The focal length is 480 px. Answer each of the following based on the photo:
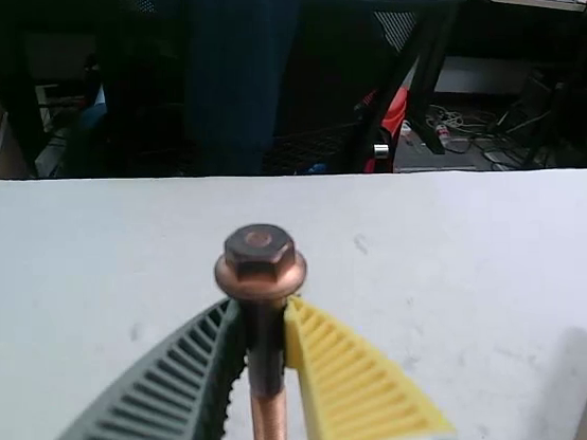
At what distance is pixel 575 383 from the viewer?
0.347 m

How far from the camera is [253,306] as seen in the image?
4.53 inches

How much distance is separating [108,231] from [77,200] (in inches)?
2.45

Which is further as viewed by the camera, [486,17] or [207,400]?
[486,17]

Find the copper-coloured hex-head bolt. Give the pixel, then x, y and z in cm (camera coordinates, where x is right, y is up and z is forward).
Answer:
[262, 272], at (-0.7, -1.2, 11.1)

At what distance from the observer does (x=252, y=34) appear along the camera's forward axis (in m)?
0.631

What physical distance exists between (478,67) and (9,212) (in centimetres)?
235.8

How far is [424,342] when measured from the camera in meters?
0.365

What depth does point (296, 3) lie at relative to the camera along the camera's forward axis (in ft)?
2.025

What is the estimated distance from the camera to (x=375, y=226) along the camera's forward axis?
1.524 ft

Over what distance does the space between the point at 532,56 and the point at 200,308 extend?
240.2 centimetres

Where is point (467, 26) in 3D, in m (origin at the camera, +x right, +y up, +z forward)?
(0.785, 0.871, 2.156)

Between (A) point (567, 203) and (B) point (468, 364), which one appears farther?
(A) point (567, 203)

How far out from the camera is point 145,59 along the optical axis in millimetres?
727

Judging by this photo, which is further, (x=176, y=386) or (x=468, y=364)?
(x=468, y=364)

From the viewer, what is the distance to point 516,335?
1.234 feet

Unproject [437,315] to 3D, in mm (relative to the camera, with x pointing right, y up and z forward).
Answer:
(114, -76, 385)

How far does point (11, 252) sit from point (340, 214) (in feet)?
0.982
